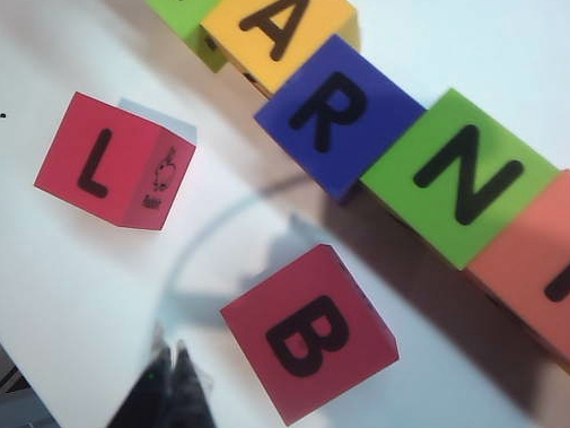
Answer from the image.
Operator: how far should the hand go to the side and up or down to be in front of the orange block @ (282,11)
In centimeters, please. Answer in a sentence.
Robot: For a straight-on approach to the orange block @ (282,11), shift the end effector 3.3 cm to the right and 2.0 cm up.
Operator: How far is the orange block @ (282,11) in front of your fingers, counting only the gripper's forward direction in centimeters? Answer in a sentence.
Robot: The along-axis distance from the fingertips to the orange block @ (282,11) works out to 16.6 cm.
Operator: Find the left/right offset of the green block @ (428,206) relative to the tips of the gripper. In centimeters, please. Answer in a sentence.
Robot: The left/right displacement of the green block @ (428,206) relative to the tool tip is 8.6 cm to the right.
Operator: Operator check: the blue block @ (338,113) left or right of TCP? Answer in a sentence.
Robot: To line up with the blue block @ (338,113), the gripper must shift right.
Operator: Still short of the blue block @ (338,113) after the jaws advance 30 cm straight ahead? Answer yes or no.
Robot: no
